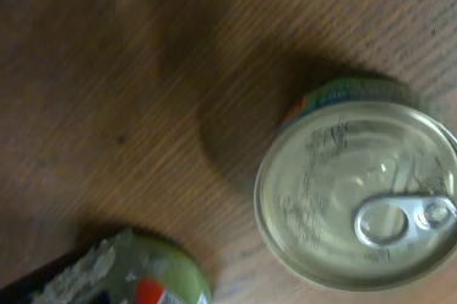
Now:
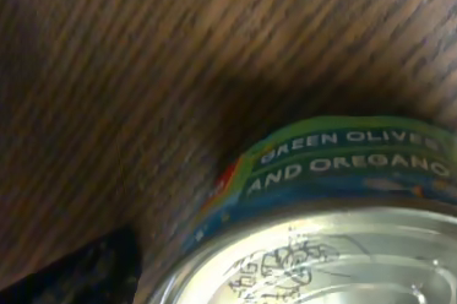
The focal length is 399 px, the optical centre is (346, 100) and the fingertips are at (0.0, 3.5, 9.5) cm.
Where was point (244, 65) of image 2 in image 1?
[312, 47]
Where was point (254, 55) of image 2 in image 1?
[318, 43]
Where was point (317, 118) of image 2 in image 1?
[349, 78]
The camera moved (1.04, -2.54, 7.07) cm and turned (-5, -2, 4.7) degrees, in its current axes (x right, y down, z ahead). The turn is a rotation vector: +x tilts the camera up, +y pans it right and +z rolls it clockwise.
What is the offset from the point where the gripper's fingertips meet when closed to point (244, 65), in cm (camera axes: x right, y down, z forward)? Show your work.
Match in image 1: (312, 47)
Lens distortion: small
Without the rotation = (312, 47) rotated by (5, 2, -4.7) degrees = (320, 14)
Parallax in x = 320 - 244 = 76 px
Pixels from centre = 320 - 346 = -26 px
Depth = (focal length * move right - pixels from centre * move ahead) / parallax = (399 * 1.04 - (-26) * 7.07) / 76 = (414.96 - (-183.82)) / 76 = 598.78 / 76 = 7.9 cm
Right of the camera = (x - centre x) * depth / focal length = (244 - 346) * 7.9 / 399 = -2.0 cm
Down from the camera = (y - centre y) * depth / focal length = (65 - 100) * 7.9 / 399 = -0.7 cm
From the fingertips = (right, down, depth) - fingertips = (-2.0, -0.7, 7.9) - (0.0, 3.5, 9.5) = (-2.0, -4.2, -1.6) cm
Between the fingers? no
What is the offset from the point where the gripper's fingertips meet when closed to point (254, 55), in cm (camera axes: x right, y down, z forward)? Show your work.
Match in image 1: (318, 43)
Lens distortion: small
Without the rotation = (318, 43) rotated by (5, 2, -4.7) degrees = (326, 9)
Parallax in x = 326 - 254 = 72 px
Pixels from centre = 326 - 346 = -20 px
Depth = (focal length * move right - pixels from centre * move ahead) / parallax = (399 * 1.04 - (-20) * 7.07) / 72 = (414.96 - (-141.4)) / 72 = 556.36 / 72 = 7.7 cm
Right of the camera = (x - centre x) * depth / focal length = (254 - 346) * 7.7 / 399 = -1.8 cm
Down from the camera = (y - centre y) * depth / focal length = (55 - 100) * 7.7 / 399 = -0.9 cm
From the fingertips = (right, down, depth) - fingertips = (-1.8, -0.9, 7.7) - (0.0, 3.5, 9.5) = (-1.8, -4.4, -1.8) cm
Between the fingers? no
